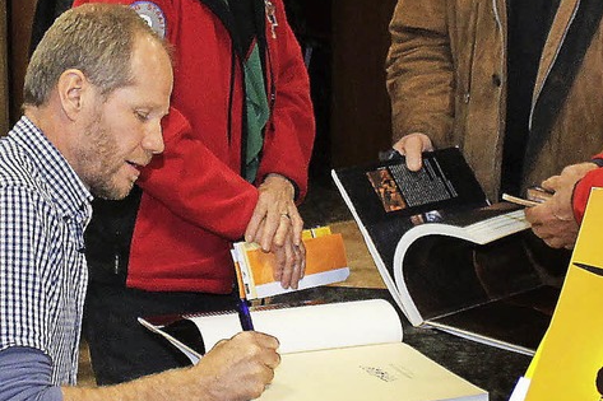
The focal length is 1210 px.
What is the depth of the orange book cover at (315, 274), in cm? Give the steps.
Edges: (235, 273), (345, 251)
Physical span ~ 21.9 cm
Span in pixels = sqrt((345 - 235)**2 + (273 - 251)**2) = 112 px
Distance = focal length * physical span / span in pixels = 1210 * 21.9 / 112 = 236.6 cm
